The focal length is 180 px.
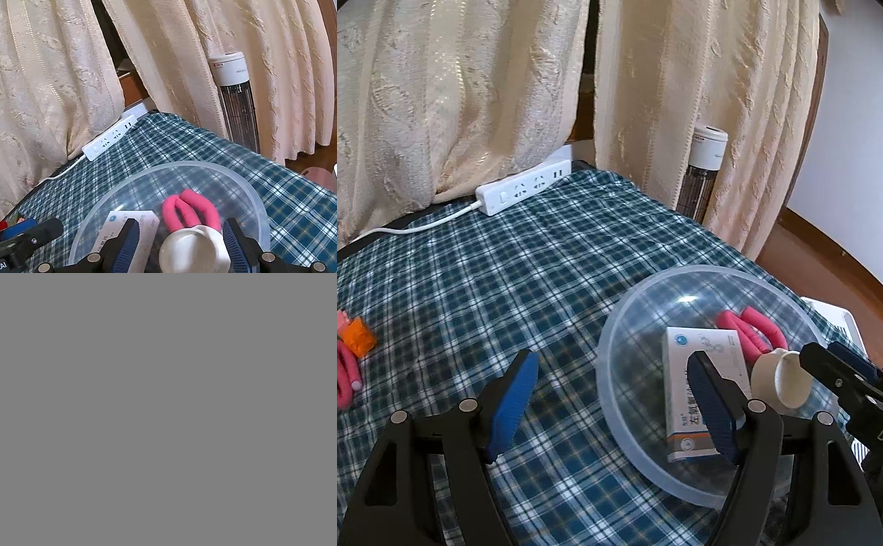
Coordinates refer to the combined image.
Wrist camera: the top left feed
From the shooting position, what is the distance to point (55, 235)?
0.127 meters

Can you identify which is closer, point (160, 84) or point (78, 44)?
point (78, 44)

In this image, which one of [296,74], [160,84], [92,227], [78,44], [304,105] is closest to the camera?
[92,227]

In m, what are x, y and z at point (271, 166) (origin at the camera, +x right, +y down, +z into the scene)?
(0.134, 0.035, 0.208)

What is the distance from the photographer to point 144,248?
0.146 meters

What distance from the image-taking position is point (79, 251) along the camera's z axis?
0.177 m

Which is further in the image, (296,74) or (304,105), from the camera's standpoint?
(304,105)

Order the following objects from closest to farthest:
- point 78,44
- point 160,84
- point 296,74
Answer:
point 78,44, point 160,84, point 296,74

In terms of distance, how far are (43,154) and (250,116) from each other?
0.728m

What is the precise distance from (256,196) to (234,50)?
0.731 meters

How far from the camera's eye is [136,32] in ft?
1.732

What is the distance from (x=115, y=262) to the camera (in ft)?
0.219

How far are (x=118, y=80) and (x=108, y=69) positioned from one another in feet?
0.147

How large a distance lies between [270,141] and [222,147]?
2.234 feet

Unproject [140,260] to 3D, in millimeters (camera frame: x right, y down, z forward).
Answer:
(-28, 111, 136)

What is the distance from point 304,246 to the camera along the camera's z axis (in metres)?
0.105

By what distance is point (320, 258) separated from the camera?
0.282ft

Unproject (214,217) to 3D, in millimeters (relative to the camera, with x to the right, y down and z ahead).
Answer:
(45, 78, 161)

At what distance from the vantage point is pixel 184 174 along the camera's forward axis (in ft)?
0.846

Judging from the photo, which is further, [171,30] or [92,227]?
[171,30]

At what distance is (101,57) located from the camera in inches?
17.52

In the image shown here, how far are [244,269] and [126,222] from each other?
2.98 inches

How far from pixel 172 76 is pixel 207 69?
124 mm
